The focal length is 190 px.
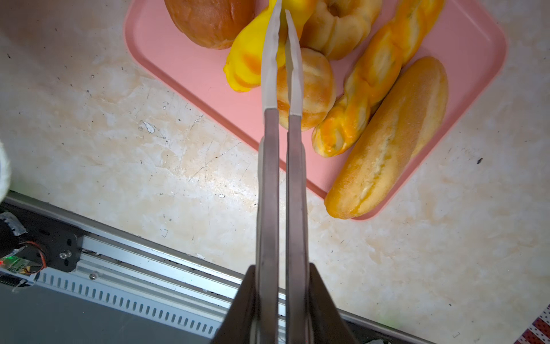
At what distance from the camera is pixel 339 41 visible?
0.190 metres

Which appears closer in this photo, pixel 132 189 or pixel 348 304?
pixel 132 189

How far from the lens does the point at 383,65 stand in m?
0.207

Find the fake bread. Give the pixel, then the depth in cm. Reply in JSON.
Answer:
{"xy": [390, 140], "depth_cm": 20.4}

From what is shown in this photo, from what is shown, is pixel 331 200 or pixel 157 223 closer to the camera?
pixel 331 200

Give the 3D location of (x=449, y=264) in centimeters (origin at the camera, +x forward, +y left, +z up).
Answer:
(30.5, -27.2, -14.2)

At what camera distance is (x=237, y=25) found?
0.195 m

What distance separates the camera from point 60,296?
1.021ft

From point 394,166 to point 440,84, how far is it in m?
0.092

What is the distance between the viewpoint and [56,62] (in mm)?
234

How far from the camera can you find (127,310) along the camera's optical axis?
12.52 inches

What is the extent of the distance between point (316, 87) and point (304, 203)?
5.96 inches

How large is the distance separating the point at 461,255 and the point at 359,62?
319 mm

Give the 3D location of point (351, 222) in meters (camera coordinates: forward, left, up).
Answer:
(0.287, -0.108, -0.075)

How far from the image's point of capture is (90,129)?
0.829 feet

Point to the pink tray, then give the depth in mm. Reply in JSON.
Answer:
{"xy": [178, 68], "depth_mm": 232}

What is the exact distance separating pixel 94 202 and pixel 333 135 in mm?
343

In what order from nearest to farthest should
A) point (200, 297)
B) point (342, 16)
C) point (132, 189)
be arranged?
point (342, 16) → point (132, 189) → point (200, 297)

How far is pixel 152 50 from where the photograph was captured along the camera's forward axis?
22.8 cm
